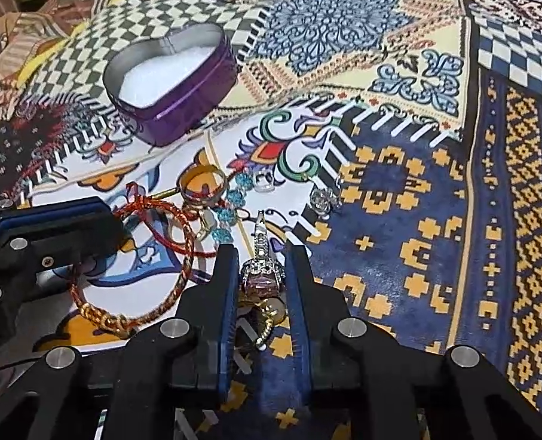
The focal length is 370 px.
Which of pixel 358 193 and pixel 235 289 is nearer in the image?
pixel 235 289

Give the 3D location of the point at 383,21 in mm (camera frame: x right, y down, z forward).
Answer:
(89, -149, 244)

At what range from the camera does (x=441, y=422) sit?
0.063 meters

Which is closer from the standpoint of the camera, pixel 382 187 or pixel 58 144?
pixel 382 187

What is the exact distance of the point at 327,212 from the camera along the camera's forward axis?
0.151m

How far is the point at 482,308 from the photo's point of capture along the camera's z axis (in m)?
0.113

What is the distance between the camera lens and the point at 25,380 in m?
0.058

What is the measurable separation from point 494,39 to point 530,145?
8.5cm

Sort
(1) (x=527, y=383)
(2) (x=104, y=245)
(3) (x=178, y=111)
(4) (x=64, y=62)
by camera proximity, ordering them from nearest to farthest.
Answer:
(1) (x=527, y=383) → (2) (x=104, y=245) → (3) (x=178, y=111) → (4) (x=64, y=62)

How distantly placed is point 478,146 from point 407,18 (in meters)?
0.139

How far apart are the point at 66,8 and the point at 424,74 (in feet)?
3.427

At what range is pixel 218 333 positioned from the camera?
0.271 ft

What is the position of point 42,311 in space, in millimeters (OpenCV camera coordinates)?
(-93, 42, 129)

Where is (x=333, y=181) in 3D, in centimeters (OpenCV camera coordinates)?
(2.7, -1.7, 16.0)

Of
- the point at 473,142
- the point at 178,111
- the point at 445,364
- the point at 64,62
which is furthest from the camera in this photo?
the point at 64,62

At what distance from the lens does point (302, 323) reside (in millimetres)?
88

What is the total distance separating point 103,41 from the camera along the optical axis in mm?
302

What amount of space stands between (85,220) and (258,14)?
0.238 meters

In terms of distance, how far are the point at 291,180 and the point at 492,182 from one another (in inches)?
3.78

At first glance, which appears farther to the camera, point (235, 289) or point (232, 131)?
point (232, 131)

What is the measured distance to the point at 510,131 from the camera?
0.176 m

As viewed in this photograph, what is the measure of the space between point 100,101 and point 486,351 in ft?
1.011

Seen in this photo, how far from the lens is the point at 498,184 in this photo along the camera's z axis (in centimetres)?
15.1
